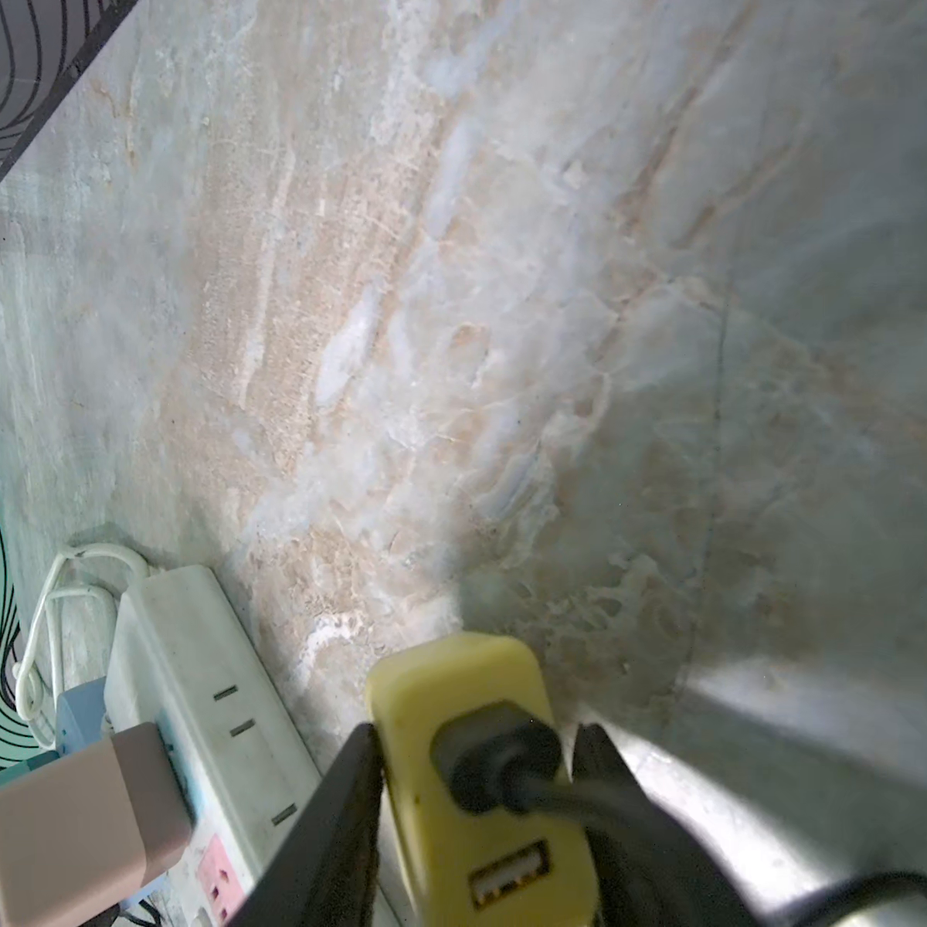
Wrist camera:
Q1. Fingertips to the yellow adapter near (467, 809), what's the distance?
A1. 2.2cm

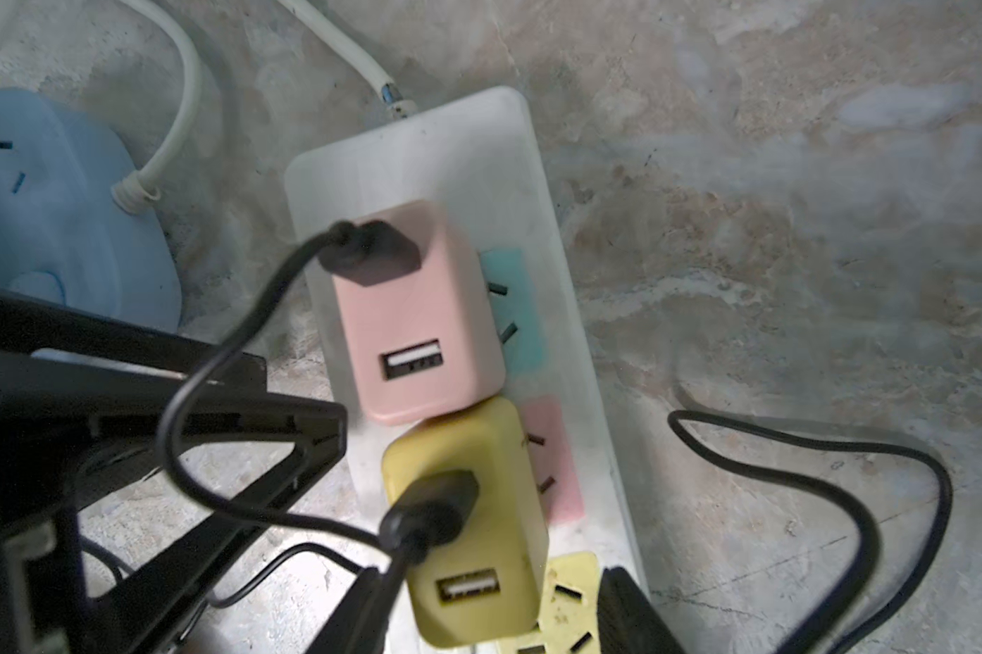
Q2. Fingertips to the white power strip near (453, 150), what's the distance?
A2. 11.0cm

